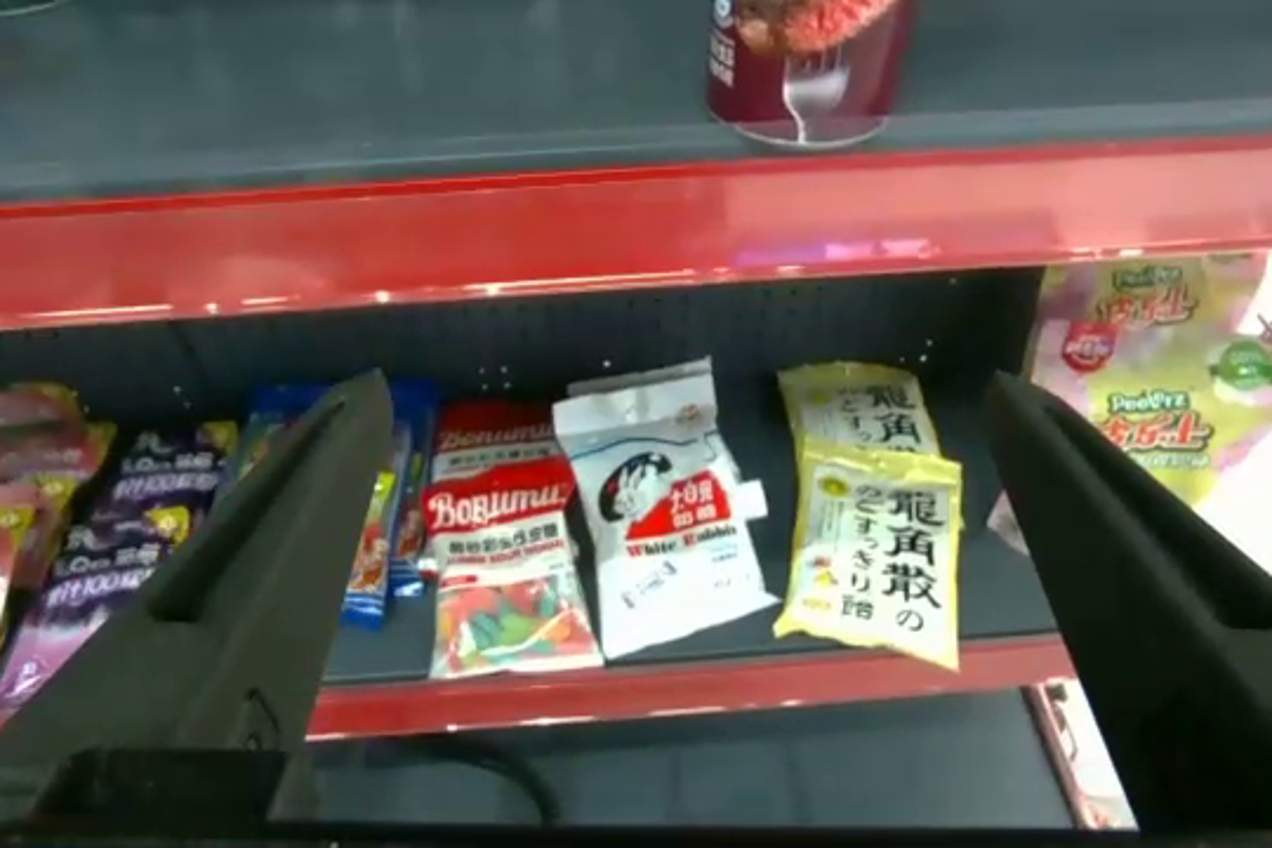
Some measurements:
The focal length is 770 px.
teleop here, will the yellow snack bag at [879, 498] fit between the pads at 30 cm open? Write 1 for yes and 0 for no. 1
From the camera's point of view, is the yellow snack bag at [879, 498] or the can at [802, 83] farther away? The yellow snack bag, it's more distant.
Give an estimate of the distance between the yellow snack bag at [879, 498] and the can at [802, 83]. About 45.9 cm, straight-line.
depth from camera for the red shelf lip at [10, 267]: It's about 24.4 cm away.
